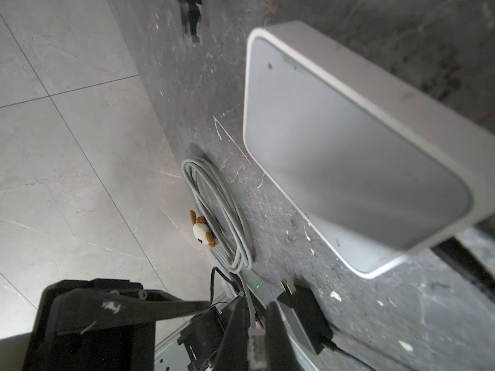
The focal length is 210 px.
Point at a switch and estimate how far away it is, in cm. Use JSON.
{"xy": [345, 148], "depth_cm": 7.7}
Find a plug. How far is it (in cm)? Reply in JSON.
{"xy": [257, 351], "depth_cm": 7.2}
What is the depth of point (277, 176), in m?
0.126
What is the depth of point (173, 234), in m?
0.664
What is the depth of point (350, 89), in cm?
6.7
